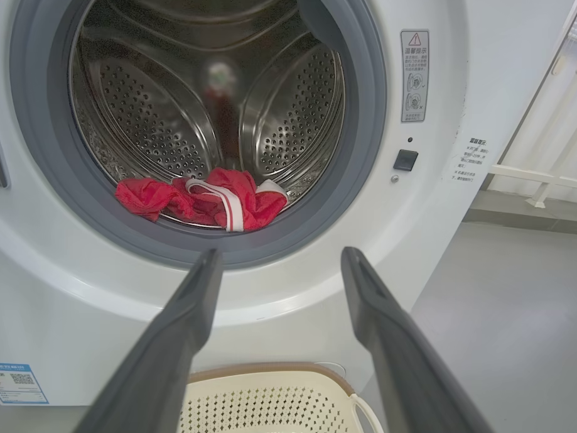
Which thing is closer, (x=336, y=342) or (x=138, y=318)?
(x=138, y=318)

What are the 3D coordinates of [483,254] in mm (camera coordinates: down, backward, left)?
(156, -1223, -786)

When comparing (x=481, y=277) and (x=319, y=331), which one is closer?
(x=319, y=331)

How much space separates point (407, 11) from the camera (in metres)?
0.270

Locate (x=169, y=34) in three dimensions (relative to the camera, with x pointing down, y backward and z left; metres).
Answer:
(-0.330, -0.554, 0.215)

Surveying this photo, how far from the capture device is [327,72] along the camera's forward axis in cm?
61.2

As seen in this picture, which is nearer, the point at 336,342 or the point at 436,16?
the point at 436,16

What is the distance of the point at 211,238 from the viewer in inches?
15.60

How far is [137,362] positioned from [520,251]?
1.599 metres

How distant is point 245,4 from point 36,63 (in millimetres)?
398

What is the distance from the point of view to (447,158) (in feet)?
1.086

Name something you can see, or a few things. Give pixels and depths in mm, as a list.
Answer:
- warning label [415,75]: 299 mm

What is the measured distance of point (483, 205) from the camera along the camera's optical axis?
1478 millimetres

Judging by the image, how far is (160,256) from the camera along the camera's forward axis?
0.357m

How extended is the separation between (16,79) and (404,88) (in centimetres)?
34.6

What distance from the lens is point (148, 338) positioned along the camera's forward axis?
6.9 cm

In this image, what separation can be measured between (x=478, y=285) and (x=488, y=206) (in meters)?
0.623

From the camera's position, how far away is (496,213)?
1464 millimetres
